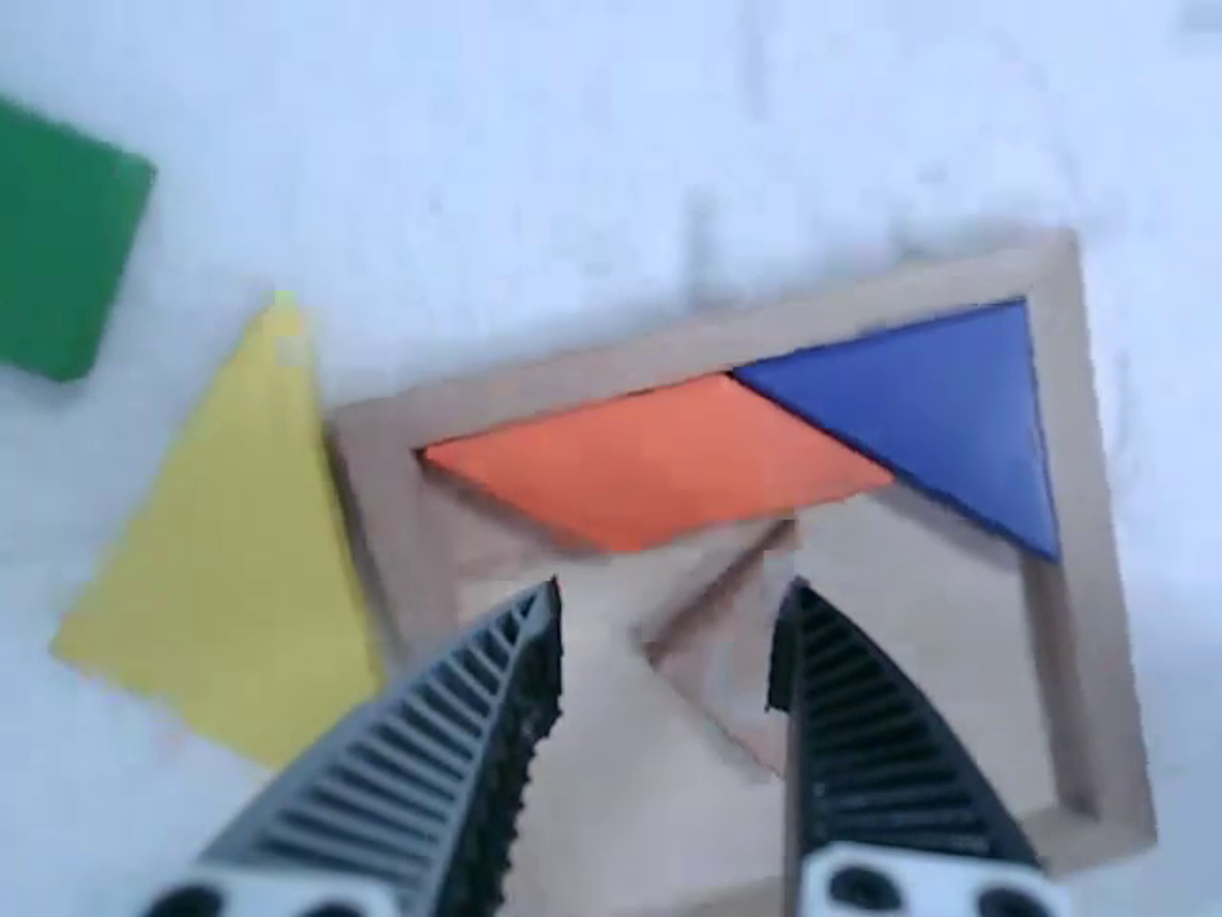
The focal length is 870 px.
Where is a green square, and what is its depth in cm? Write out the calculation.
Pixel: (58, 237)
Endpoints: (77, 130), (77, 377)
Apparent span = 377 − 130 = 247 px
Actual span ≈ 3.5 cm
Depth = focal length × actual span / apparent span = 870 × 3.5 / 247 = 12.3 cm
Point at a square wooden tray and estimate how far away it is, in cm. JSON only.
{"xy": [384, 526], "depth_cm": 13.6}
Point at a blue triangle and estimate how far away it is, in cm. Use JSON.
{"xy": [940, 409], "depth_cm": 13.4}
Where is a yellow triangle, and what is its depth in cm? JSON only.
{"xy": [239, 554], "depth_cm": 13.4}
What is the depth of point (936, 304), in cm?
13.1
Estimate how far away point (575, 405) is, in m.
0.13
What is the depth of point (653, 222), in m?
0.13
